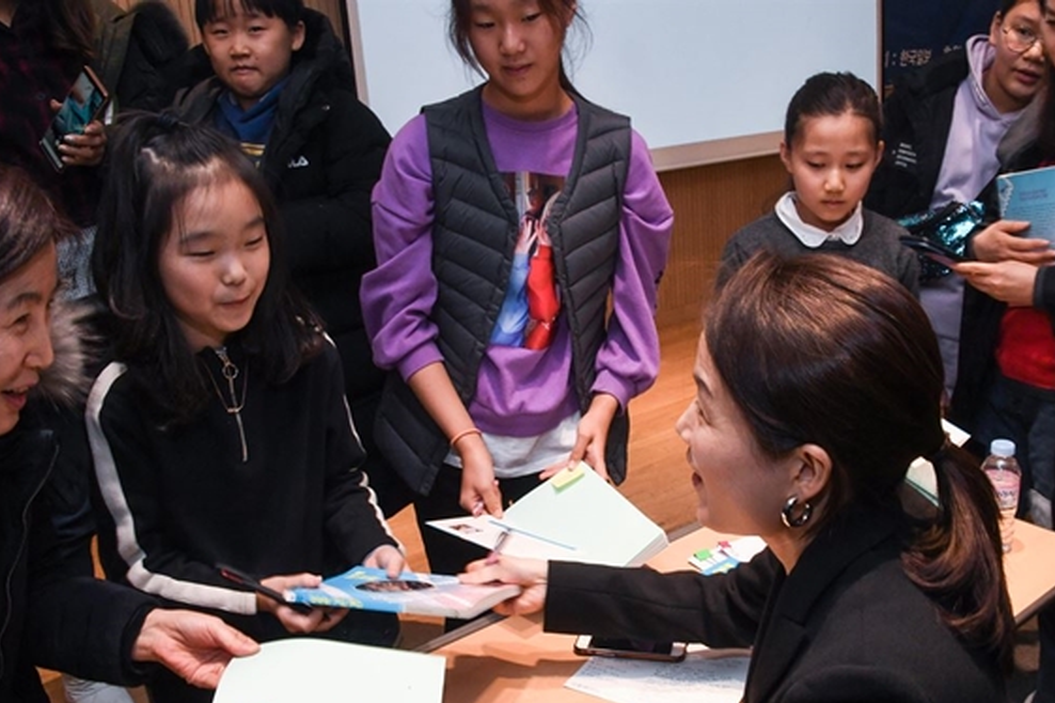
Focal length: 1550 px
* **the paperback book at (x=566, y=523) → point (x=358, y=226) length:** 0.61 metres
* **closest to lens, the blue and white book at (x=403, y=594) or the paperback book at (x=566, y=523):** the blue and white book
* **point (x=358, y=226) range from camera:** 2.15 metres
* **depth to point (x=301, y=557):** 1.79 metres
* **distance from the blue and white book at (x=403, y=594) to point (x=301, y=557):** 0.31 metres
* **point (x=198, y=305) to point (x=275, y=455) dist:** 0.19 metres
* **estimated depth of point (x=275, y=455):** 1.76 metres
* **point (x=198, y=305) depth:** 1.70 metres
